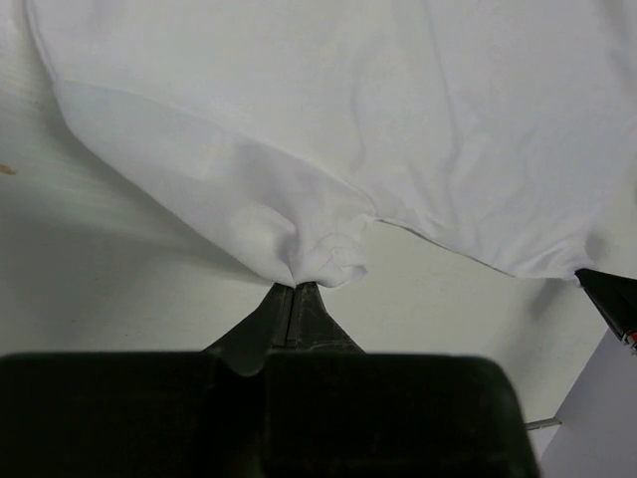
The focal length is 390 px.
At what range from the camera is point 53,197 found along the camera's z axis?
0.561ft

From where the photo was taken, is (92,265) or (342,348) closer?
(342,348)

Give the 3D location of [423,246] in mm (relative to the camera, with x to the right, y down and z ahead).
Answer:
(92, 3, 319)

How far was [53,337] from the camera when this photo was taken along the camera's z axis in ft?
0.64

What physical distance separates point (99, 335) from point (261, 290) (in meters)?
0.09

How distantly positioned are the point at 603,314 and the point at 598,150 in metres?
0.17

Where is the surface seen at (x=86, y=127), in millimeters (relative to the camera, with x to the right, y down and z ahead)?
(-96, -49, 166)

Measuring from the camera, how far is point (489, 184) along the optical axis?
0.33 m

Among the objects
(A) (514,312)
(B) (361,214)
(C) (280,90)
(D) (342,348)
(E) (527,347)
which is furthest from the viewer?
(E) (527,347)

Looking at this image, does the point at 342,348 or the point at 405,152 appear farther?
the point at 405,152

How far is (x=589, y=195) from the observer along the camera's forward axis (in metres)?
0.44

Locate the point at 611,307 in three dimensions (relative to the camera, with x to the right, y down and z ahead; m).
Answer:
(0.313, 0.067, 0.402)

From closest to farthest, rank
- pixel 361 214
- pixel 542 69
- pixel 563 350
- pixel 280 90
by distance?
pixel 280 90 → pixel 361 214 → pixel 542 69 → pixel 563 350

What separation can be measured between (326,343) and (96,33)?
15.7 centimetres

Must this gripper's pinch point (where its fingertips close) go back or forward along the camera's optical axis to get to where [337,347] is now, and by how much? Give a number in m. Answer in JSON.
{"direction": "back", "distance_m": 0.068}

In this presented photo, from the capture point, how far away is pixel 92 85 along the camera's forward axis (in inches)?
6.37

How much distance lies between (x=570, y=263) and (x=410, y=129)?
31.0cm

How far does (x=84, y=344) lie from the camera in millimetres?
204

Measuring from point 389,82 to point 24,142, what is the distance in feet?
0.63

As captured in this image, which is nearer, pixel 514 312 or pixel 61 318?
pixel 61 318

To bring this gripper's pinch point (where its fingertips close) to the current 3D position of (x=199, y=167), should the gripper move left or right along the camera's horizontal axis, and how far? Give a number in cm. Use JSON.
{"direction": "left", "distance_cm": 5.1}

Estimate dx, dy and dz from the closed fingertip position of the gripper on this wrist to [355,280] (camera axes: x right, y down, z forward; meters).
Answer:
(0.039, 0.011, 0.143)

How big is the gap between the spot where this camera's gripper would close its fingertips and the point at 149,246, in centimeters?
9.6

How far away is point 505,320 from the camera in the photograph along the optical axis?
453 millimetres

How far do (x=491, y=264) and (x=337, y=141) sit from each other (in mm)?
232

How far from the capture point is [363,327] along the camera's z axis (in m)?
0.32

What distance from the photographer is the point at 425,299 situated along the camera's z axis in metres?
0.35
